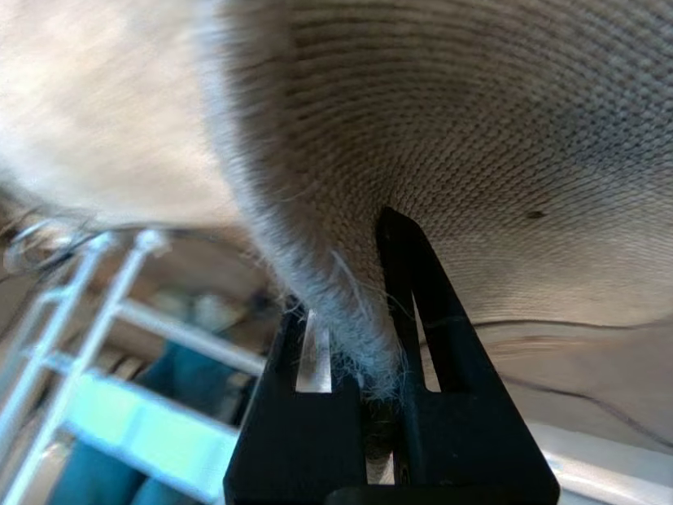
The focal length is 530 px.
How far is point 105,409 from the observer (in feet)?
4.191

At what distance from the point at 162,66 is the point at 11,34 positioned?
0.560 ft

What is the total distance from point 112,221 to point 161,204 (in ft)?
0.798

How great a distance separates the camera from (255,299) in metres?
1.214

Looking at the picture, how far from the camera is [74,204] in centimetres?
100.0

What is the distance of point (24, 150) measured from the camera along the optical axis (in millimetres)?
797

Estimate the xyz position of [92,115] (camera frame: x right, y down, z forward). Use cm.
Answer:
(-28.3, -15.9, 60.0)

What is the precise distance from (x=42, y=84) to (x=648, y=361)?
0.820 m

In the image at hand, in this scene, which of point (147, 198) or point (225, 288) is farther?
point (225, 288)

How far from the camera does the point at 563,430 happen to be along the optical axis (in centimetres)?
131.5

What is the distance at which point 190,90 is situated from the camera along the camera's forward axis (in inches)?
18.87

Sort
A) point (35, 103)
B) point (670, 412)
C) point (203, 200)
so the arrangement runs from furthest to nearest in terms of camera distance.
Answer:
point (670, 412), point (203, 200), point (35, 103)

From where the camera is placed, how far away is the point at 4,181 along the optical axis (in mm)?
1018

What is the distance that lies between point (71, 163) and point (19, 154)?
0.393 feet

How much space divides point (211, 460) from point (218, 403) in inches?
13.55

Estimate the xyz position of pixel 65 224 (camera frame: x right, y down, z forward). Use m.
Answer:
(-0.592, -0.062, 1.130)

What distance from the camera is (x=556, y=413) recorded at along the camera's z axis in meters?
1.174

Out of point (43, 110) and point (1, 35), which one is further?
point (43, 110)

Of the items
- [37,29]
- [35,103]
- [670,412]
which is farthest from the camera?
[670,412]

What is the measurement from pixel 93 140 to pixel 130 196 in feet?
0.559

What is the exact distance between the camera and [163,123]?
1.817ft

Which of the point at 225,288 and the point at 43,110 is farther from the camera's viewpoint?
the point at 225,288

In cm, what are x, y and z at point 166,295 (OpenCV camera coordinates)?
(-52.2, 13.1, 160.3)
